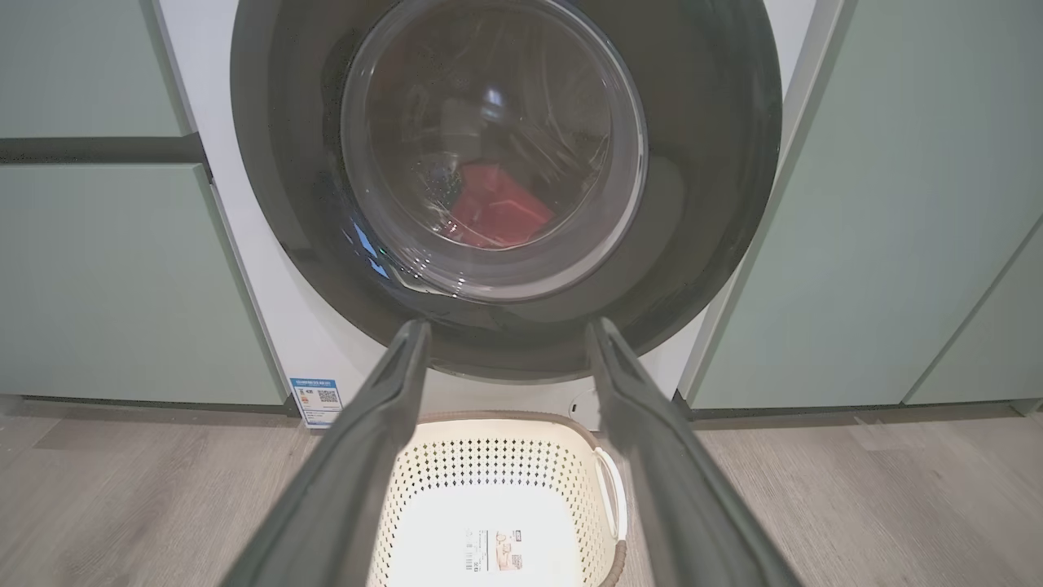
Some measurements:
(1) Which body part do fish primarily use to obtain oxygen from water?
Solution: Fish primarily use their gills to obtain oxygen from water.
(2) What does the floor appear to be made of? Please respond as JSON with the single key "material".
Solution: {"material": "wood or wood-effect planks"}
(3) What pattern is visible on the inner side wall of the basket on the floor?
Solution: Rows of small holes
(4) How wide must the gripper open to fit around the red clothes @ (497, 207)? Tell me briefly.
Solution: Edge to edge, the red clothes @ (497, 207) spans 10.0 centimetres.
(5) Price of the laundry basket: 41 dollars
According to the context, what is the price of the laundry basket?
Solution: 41 dollars
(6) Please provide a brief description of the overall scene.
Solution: A white front-loading washing machine with a large dark round door stands between pale green cabinets, and a red item is visible behind the door glass. A cream-coloured basket rests on the floor in front of the machine. Two dark gripper fingers extend into view from the bottom of the image.
